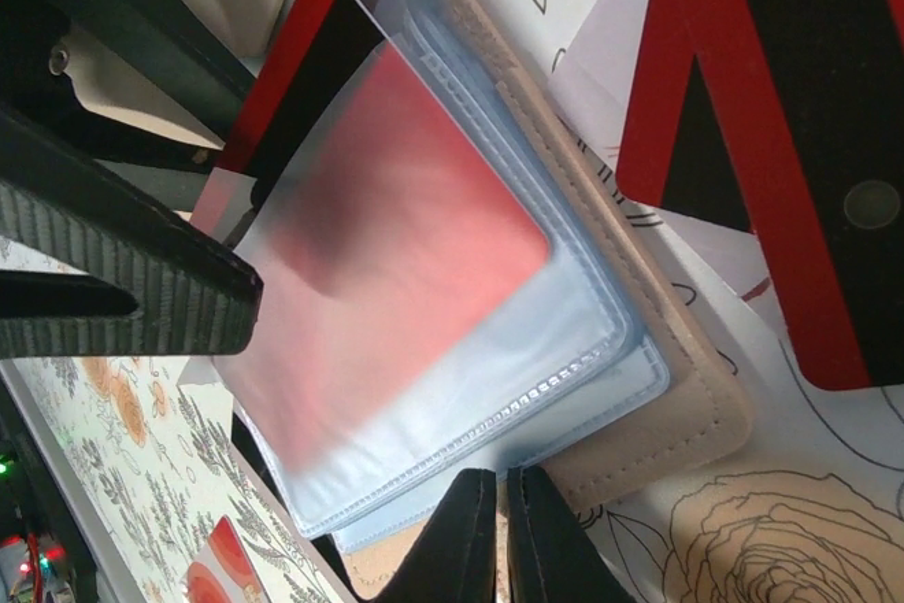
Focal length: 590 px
Question: Does the tan card holder located at (686, 428) appear somewhere other than right of the photo's centre?
Answer: no

Question: If you pull the tan card holder located at (686, 428) toward the centre of the photo, on which side of it are you, left or right?
Answer: left

